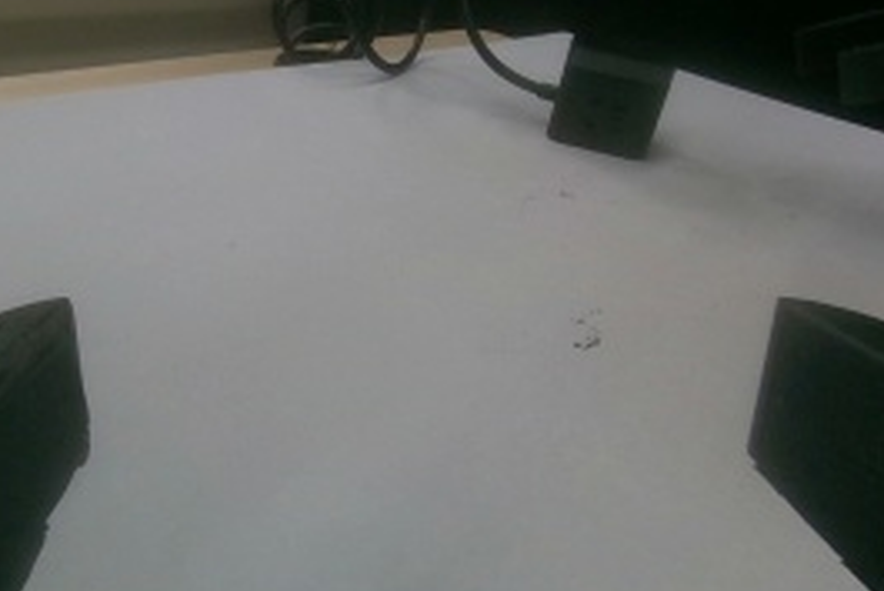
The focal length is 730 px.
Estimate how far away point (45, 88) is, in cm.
45.3
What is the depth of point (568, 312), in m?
0.28
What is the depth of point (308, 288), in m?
0.27
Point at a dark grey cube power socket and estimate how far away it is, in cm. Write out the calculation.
Pixel: (612, 98)
Endpoints: (562, 89), (655, 116)
Size in pixels = sqrt((655 - 562)^2 + (116 - 89)^2) = 97 px
True size: about 5.4 cm
Depth = focal length * true size / size in pixels = 730 * 5.4 / 97 = 40.6 cm
